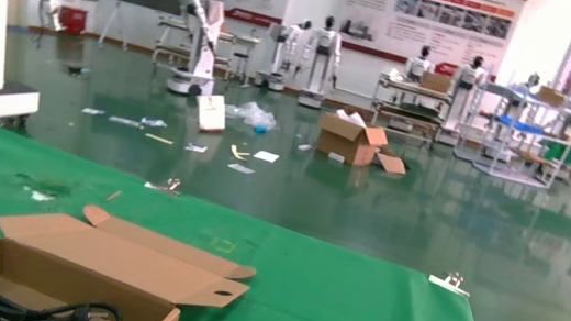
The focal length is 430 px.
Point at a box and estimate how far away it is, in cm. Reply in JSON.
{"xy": [355, 142], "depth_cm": 426.3}
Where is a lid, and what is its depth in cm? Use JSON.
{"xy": [143, 259], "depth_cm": 59.1}
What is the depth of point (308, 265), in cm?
72.7
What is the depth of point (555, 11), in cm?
560.9
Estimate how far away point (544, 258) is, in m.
3.208
